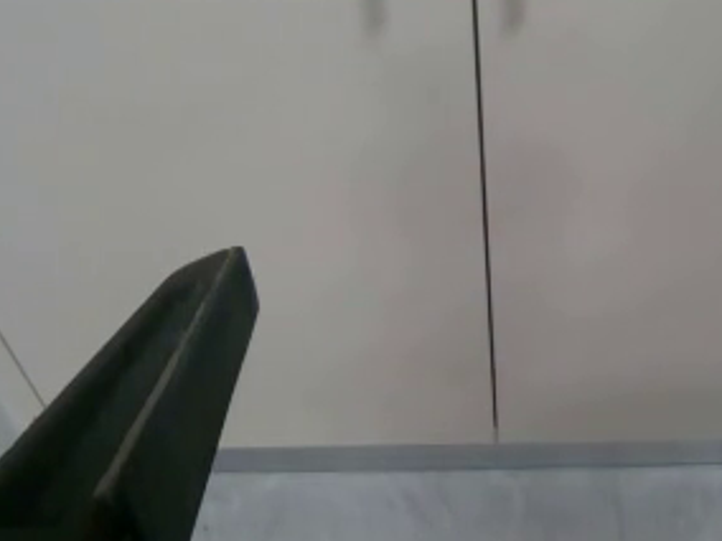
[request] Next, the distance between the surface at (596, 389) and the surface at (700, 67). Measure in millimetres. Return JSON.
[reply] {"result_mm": 311}
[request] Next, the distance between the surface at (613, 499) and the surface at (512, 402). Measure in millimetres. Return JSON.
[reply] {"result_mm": 167}
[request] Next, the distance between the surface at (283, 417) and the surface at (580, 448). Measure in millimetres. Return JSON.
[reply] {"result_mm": 295}
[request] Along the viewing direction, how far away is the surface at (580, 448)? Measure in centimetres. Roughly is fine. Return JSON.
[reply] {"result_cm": 81}
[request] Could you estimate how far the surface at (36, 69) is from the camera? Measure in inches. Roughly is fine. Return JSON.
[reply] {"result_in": 24}
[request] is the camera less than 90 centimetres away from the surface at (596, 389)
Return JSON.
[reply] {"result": true}
